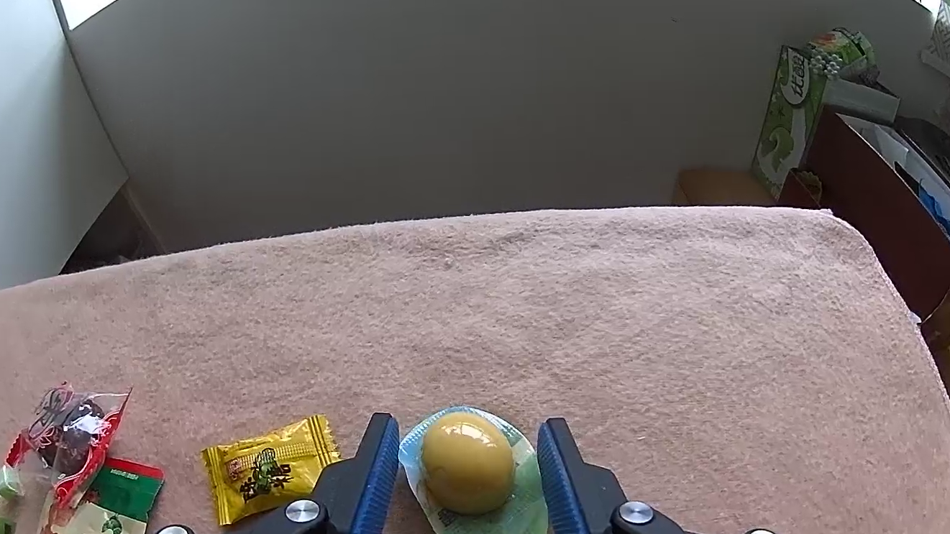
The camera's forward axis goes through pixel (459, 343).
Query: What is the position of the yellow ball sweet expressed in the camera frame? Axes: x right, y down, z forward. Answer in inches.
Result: (0.0, 1.4, 4.2)
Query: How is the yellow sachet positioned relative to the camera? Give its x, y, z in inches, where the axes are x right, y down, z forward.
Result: (-2.4, 1.9, 4.7)
